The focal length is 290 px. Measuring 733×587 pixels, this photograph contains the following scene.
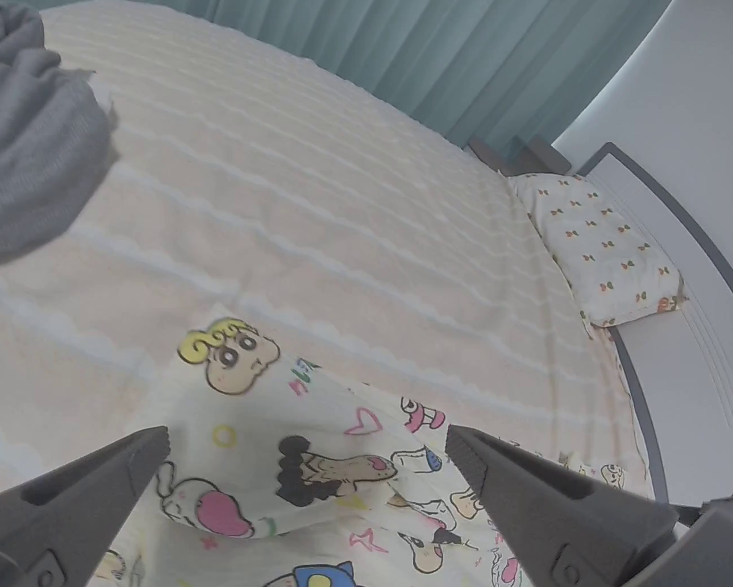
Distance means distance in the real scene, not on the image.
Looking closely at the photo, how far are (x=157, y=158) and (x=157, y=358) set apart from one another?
0.703 ft

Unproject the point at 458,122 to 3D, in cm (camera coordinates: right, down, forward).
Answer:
(47.8, -82.2, 131.6)

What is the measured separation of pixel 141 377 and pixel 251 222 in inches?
6.63

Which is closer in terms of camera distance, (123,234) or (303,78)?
(123,234)

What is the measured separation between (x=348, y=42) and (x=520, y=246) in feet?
3.41

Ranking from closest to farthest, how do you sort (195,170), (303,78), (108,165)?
(108,165) < (195,170) < (303,78)

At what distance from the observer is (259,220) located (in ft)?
0.86

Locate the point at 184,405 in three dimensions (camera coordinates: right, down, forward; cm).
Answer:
(-8.0, 5.2, 11.2)

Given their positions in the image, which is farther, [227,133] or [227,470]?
[227,133]

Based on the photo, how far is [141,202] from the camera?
19.5 centimetres

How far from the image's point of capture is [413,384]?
0.24 m

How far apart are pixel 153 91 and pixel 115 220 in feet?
0.91

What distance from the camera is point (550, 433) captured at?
1.058 ft

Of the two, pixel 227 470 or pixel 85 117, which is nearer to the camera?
pixel 227 470

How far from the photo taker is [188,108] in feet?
1.01

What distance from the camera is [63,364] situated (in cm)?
10.9

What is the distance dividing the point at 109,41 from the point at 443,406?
811 millimetres

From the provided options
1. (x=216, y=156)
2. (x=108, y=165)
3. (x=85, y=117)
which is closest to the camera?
(x=85, y=117)

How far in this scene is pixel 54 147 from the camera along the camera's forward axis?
0.12 m

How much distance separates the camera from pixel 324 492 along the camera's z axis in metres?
0.13

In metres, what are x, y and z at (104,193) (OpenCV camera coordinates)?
(-0.216, -0.086, 0.178)

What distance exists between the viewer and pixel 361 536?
0.433 ft

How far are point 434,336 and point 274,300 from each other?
0.561ft
